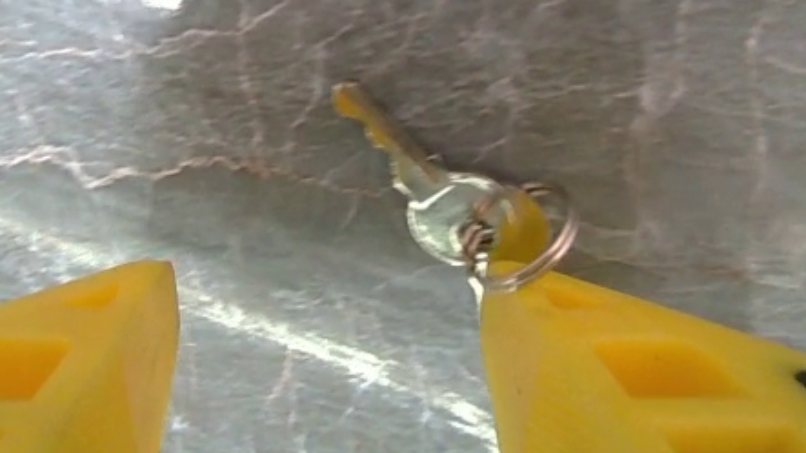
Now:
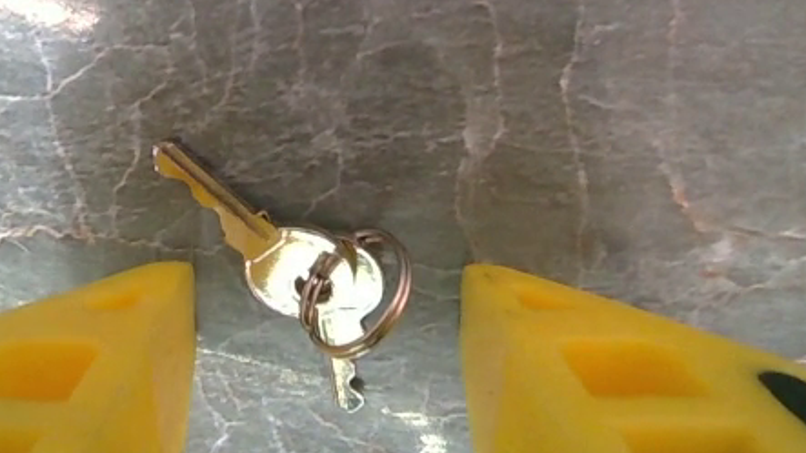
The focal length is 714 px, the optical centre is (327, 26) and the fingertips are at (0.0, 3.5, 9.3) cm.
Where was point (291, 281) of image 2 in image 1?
[453, 228]
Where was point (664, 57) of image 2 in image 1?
out of view
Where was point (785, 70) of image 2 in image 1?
out of view
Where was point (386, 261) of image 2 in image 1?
[550, 215]
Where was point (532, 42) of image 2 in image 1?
[720, 0]
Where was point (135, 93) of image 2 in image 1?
[322, 33]
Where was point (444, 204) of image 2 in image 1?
[614, 162]
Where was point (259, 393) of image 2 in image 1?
[409, 340]
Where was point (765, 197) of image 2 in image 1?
out of view
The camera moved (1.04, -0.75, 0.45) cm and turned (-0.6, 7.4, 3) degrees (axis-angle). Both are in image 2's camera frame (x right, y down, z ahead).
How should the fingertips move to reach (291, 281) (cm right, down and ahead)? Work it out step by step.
Same point in image 1: (453, 228)
Lens distortion: small
Corrected for the turn = (453, 228) rotated by (0.6, -7.4, -3) degrees = (369, 213)
Disparity in x = 369 − 291 = 78 px
Pixels from centre = 369 − 327 = 42 px
Depth = (focal length × move right − pixels from centre × move ahead) ÷ disparity = (714 × 1.04 − 42 × 0.45) ÷ 78 = (742.56 − 18.9) ÷ 78 = 723.66 ÷ 78 = 9.3 cm
Right of the camera = (x − centre x) × depth ÷ focal length = (291 − 327) × 9.3 ÷ 714 = -0.5 cm
Down from the camera = (y − centre y) × depth ÷ focal length = (281 − 26) × 9.3 ÷ 714 = 3.3 cm
From the fingertips = (right, down, depth) − fingertips = (-0.5, 3.3, 9.3) − (0.0, 3.5, 9.3) = (-0.5, -0.2, 0.0) cm
Would closing now pinch that exact spot? yes
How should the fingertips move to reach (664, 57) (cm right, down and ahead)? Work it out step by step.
Same point in image 1: out of view, so can't triangulate
Depth by eye ≈ 7.9 cm
Right of the camera = (x − centre x) × depth ÷ focal length = (664 − 327) × 7.9 ÷ 714 = 3.7 cm
Down from the camera = (y − centre y) × depth ÷ focal length = (57 − 26) × 7.9 ÷ 714 = 0.3 cm
From the fingertips = (right, down, depth) − fingertips = (3.7, 0.3, 7.9) − (0.0, 3.5, 9.3) = (3.7, -3.2, -1.4) cm
Would closing now pinch that exact spot? no
